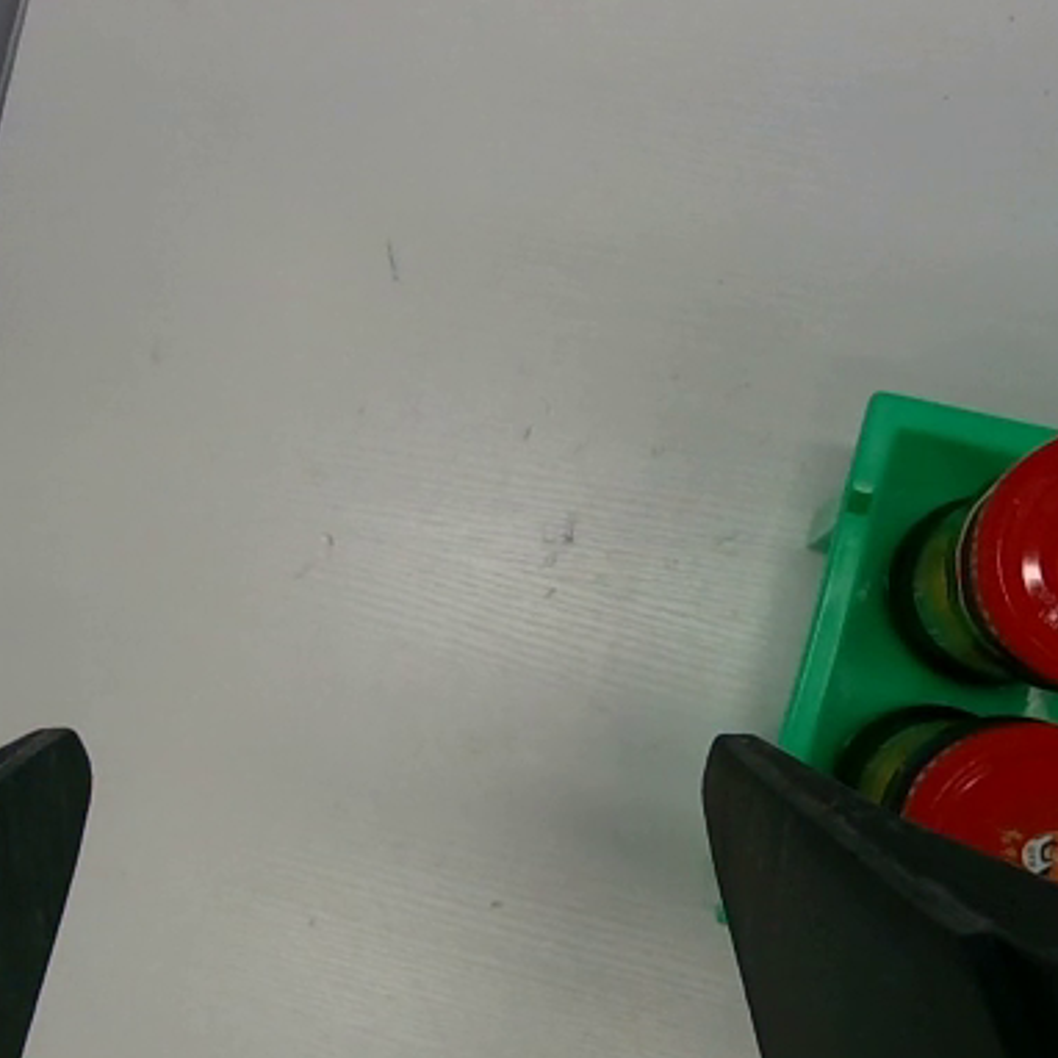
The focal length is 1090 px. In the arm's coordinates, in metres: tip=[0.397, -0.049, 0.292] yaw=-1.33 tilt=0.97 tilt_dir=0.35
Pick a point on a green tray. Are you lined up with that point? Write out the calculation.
Green tray: at (923, 458)
Going straight down, the gripper lands at: (534, 727)
Gap right in the image ≈ 0.125 m
Gap up in the image ≈ 0.084 m
Image right, in the arm's axes = (cos(yaw), sin(yaw)) = (cos(-1.33), sin(-1.33)) = (0.238, -0.971)
Image up, in the arm's axes = (-sin(yaw), cos(yaw)) = (0.971, 0.238)
Move = gap right · image right + gap up · image up = 0.125 · (0.238, -0.971) + 0.084 · (0.971, 0.238) = (0.111, -0.101) m
Goal = tip + move = (0.397, -0.049) + (0.111, -0.101) = (0.508, -0.150) m
Distance to move = √(0.111² + (-0.101)²) = 0.150 m
Lined up (within 0.02 m)? 0.150 ≥ 0.02, so no
